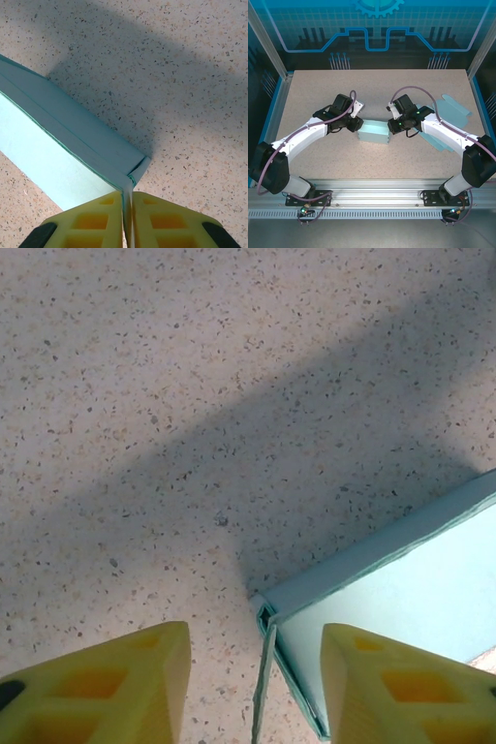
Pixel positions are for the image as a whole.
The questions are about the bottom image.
distance from camera to the box at (436, 579) (centimetres):
12.0
pixel (67, 325) → the box at (436, 579) length (centimetres):
24.9
pixel (67, 325) depth estimate (centimetres):
24.8
range to pixel (471, 376) (centimetres):
24.7
farther from lens, pixel (465, 270) or pixel (17, 625):
pixel (465, 270)
